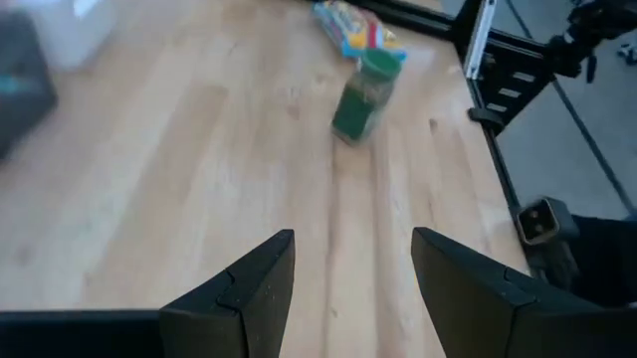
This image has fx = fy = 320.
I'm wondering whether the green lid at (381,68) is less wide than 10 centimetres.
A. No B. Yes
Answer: B. Yes
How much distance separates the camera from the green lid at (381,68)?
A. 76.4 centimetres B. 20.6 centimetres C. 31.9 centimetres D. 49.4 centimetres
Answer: C. 31.9 centimetres
